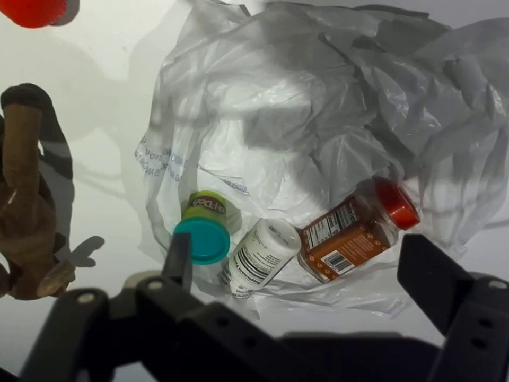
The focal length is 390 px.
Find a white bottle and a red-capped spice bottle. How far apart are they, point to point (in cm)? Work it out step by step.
White bottle: pixel (268, 248), depth ≈ 35.1 cm
Red-capped spice bottle: pixel (348, 236), depth ≈ 33.6 cm
Gap across the image ≈ 6.9 cm
Depth gap = 35.1 - 33.6 = 1.5 cm
Total distance = √(gap across the image² + depth gap²) = √(6.9² + 1.5²) = 7.1 cm
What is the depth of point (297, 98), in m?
0.309
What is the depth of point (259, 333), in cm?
8.8
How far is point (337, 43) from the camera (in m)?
0.260
